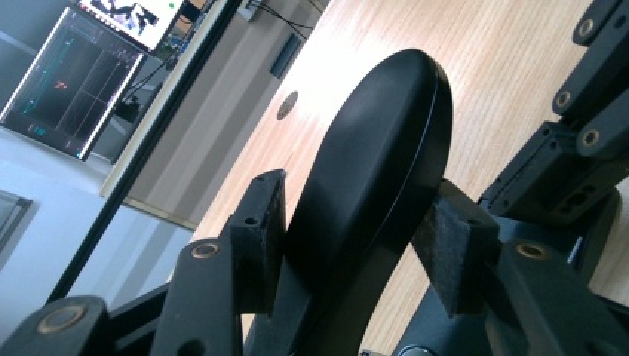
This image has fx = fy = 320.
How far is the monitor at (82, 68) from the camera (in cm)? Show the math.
Actual span: about 60.5 cm
Edges: (40, 141), (105, 29)
Span in the image = sqrt((105 - 40)^2 + (141 - 29)^2) = 129 px
Depth = focal length * actual span / span in the image = 320 * 60.5 / 129 = 150.1 cm
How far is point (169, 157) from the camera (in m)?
1.38
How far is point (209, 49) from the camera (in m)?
1.09
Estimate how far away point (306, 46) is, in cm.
54.5
